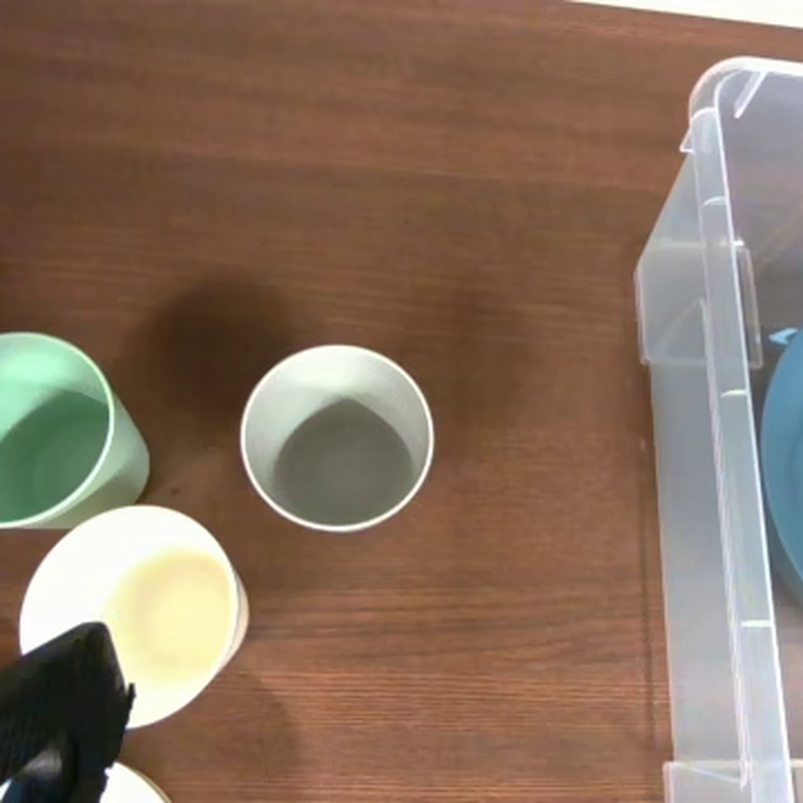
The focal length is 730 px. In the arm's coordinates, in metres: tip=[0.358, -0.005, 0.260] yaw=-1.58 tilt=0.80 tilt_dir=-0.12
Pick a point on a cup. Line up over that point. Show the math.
Cup: at (25, 453)
Where the gripper would land: (410, 657)
Gap right in the picture ≈ -0.189 m
Gap up in the picture ≈ 0.090 m
Picture right, in the arm's axes = (cos(yaw), sin(yaw)) = (cos(-1.58), sin(-1.58)) = (-0.009, -1.000)
Picture up, in the arm's axes = (-sin(yaw), cos(yaw)) = (1.000, -0.009)
Move = gap right * picture right + gap up * picture up = -0.189 * (-0.009, -1.000) + 0.090 * (1.000, -0.009) = (0.092, 0.188) m
New position = tip + move = (0.358, -0.005) + (0.092, 0.188) = (0.450, 0.183) m
Length of the move = sqrt(0.092^2 + 0.188^2) = 0.209 m
Lined up before the move (within 0.02 m)? 0.209 >= 0.02, so no
